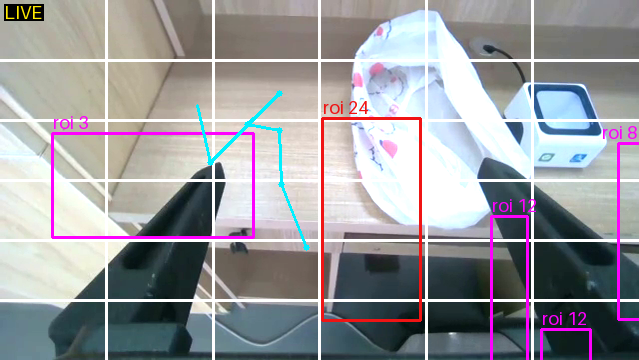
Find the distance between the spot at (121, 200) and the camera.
42.7 centimeters
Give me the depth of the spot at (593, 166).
47.3 centimeters
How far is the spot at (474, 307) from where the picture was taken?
98.8 centimeters
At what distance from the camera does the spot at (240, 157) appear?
46.4 centimeters
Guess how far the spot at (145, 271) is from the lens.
7.9 centimeters
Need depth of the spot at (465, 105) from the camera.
44.4 centimeters
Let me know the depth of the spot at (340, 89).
54.4 centimeters
